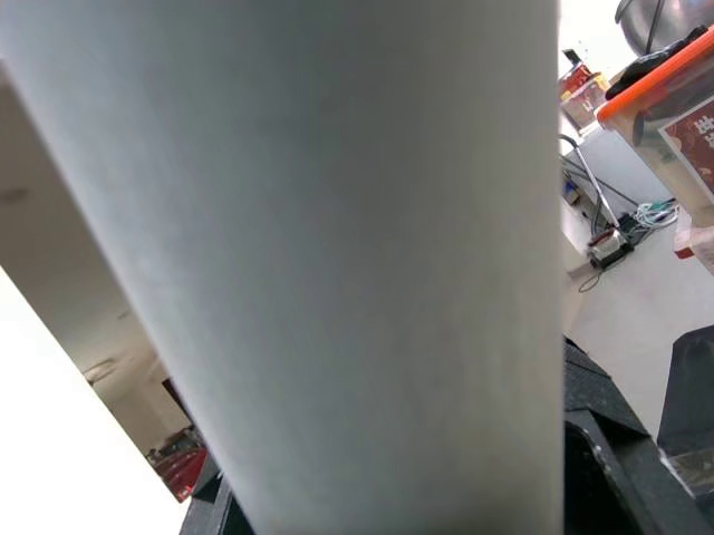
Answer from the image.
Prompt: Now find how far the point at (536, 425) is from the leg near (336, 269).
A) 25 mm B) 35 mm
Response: B) 35 mm

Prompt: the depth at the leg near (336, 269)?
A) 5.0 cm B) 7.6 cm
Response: A) 5.0 cm

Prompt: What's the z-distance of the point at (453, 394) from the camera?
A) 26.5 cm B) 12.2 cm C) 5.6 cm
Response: C) 5.6 cm

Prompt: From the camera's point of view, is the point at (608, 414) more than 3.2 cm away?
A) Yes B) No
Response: A) Yes

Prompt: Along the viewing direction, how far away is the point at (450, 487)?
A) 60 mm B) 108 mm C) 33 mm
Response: A) 60 mm

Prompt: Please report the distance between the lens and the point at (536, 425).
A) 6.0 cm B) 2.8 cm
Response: A) 6.0 cm

